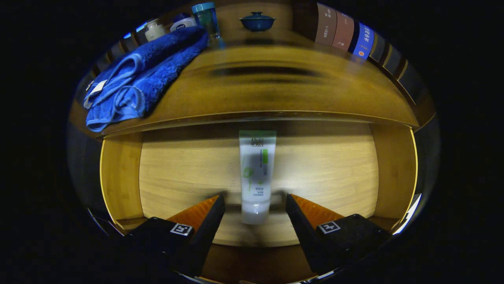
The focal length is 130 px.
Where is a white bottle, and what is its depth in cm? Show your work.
Location: (258, 140)
Edges: (241, 177), (271, 177)
Span in pixels = 271 - 241 = 30 px
Actual span: about 4.3 cm
Depth = focal length * actual span / span in pixels = 130 * 4.3 / 30 = 18.6 cm
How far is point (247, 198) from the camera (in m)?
0.165
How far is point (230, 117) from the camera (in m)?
0.076
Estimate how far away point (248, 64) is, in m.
0.089
